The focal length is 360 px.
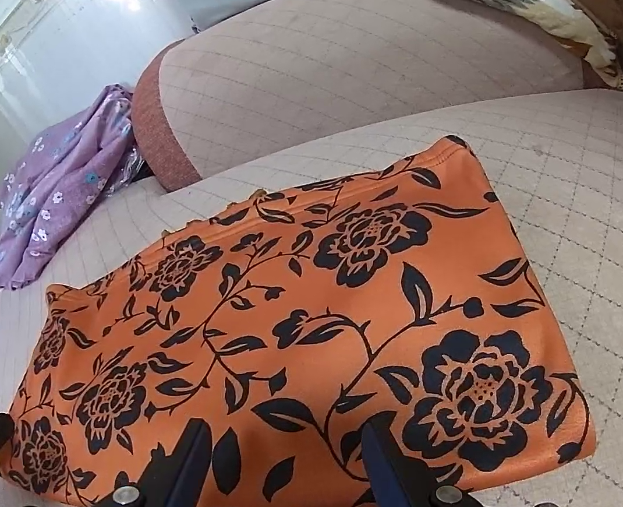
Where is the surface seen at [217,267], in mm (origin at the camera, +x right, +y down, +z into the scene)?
(-75, 10, 282)

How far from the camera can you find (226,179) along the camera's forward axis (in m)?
0.482

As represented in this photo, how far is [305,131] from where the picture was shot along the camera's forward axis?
0.492 metres

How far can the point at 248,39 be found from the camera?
1.492 feet

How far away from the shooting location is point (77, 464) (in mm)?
187

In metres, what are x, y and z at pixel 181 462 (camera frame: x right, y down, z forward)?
(-0.035, 0.055, 0.081)

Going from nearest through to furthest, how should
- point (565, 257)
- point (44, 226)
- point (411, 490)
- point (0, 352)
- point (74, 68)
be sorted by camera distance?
point (411, 490) < point (565, 257) < point (0, 352) < point (44, 226) < point (74, 68)

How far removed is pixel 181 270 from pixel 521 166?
32.1 cm

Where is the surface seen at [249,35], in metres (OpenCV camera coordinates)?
(-0.080, -0.325, 0.455)

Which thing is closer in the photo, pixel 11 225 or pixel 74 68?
pixel 11 225

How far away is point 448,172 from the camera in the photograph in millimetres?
259

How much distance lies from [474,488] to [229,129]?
51.2 centimetres

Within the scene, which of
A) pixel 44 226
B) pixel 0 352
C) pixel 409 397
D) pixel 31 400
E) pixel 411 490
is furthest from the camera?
pixel 44 226

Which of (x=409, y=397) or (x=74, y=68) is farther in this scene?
(x=74, y=68)

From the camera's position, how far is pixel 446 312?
0.174 m

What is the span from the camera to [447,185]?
0.251m

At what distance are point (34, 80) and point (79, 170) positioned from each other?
0.461 meters

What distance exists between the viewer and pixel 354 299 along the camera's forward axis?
19.7 centimetres

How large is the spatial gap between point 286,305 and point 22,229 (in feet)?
2.061

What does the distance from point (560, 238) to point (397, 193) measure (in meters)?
0.129

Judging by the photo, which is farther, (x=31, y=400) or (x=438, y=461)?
(x=31, y=400)

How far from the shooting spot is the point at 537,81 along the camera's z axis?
394mm

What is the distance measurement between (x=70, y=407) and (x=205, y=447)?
21.4 cm
